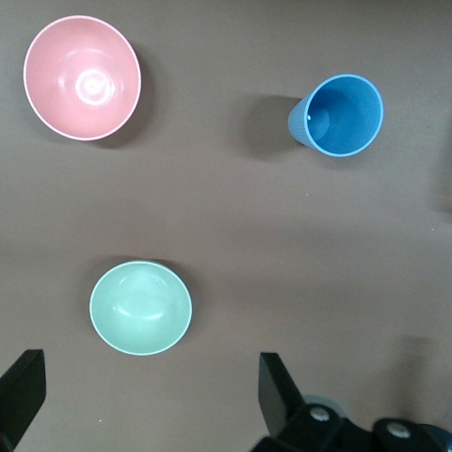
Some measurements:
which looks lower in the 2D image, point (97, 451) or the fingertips point (97, 451)
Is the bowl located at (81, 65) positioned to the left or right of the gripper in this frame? left
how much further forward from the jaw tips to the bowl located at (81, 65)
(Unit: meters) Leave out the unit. 0.316
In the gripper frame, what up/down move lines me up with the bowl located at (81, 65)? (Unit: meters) up by 0.226
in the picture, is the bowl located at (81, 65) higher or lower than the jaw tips higher
